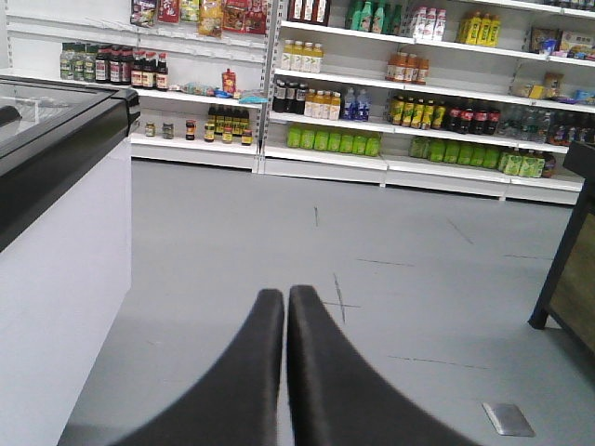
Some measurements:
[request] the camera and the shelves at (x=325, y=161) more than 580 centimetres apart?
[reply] No.
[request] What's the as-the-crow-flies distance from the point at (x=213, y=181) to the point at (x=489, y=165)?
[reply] Approx. 210 centimetres.
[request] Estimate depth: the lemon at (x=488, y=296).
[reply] No lemon visible.
